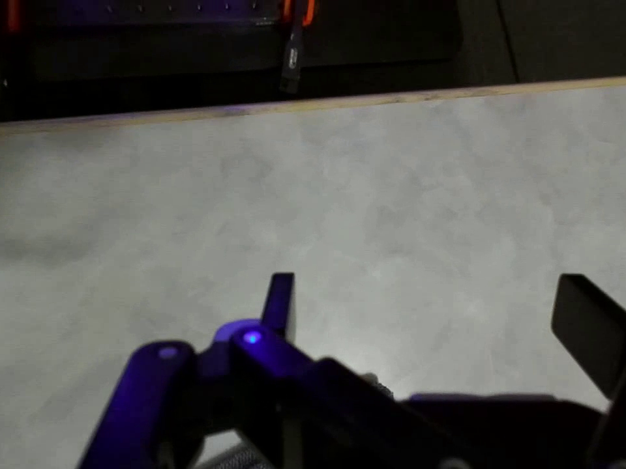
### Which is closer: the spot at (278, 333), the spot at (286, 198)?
spot at (278, 333)

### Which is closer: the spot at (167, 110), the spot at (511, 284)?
spot at (167, 110)

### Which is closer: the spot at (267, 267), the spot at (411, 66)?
spot at (267, 267)

